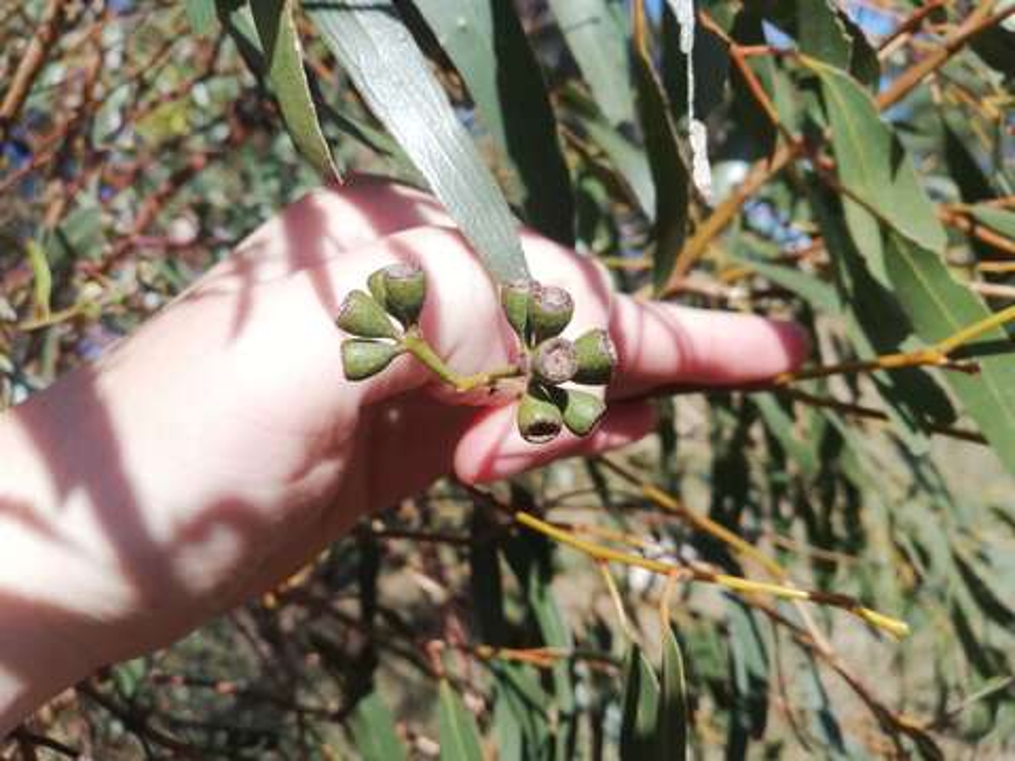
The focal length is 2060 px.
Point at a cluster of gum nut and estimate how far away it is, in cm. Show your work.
Location: (525, 322)
Edge pixels: (343, 303), (610, 379)
Apparent span = √((610 - 343)² + (379 - 303)²) = 278 px
True span ≈ 4.2 cm
Depth = focal length × true span / apparent span = 2060 × 4.2 / 278 = 31.1 cm
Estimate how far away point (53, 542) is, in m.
0.37
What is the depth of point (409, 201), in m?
0.40
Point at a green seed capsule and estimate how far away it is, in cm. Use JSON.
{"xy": [364, 318], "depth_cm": 31.6}
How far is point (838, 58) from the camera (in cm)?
42.0
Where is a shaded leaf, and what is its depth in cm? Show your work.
Location: (874, 170)
Edge pixels: (821, 64), (931, 250)
Apparent span = √((931 - 821)² + (250 - 64)²) = 216 px
True span ≈ 4.4 cm
Depth = focal length × true span / apparent span = 2060 × 4.4 / 216 = 42.0 cm
